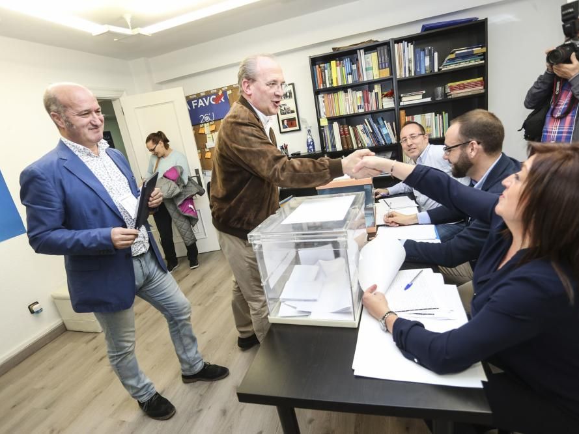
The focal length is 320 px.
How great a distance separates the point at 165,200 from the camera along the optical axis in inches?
151

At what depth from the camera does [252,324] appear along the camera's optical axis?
7.02 ft

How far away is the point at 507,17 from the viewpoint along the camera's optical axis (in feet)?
10.7

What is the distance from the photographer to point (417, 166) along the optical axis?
1.19 metres

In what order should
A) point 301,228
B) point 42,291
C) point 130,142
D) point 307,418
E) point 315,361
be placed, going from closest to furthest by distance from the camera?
point 315,361 → point 301,228 → point 307,418 → point 42,291 → point 130,142

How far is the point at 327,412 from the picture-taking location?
63.2 inches

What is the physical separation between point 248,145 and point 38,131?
107 inches

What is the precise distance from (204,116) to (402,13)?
2.65m

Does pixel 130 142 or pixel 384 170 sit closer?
pixel 384 170

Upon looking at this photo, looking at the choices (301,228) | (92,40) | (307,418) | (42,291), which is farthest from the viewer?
(92,40)

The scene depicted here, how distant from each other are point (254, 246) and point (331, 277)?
0.27 meters

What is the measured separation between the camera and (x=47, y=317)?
2.82 metres

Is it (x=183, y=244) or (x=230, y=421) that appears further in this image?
(x=183, y=244)

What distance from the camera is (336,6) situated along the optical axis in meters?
3.59

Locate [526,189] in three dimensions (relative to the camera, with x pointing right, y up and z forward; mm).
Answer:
(550, 65, 741)

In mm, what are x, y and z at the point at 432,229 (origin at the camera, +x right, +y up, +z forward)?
(690, -60, 1550)

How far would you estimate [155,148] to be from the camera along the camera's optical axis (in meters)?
3.78

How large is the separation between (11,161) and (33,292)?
1108 mm

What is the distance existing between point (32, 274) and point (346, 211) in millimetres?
2952

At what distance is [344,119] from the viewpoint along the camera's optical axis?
392 centimetres

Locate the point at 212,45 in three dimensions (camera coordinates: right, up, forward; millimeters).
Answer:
(-964, 2155, 4081)

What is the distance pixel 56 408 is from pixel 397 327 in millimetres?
2185

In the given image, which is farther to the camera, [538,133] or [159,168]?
[159,168]
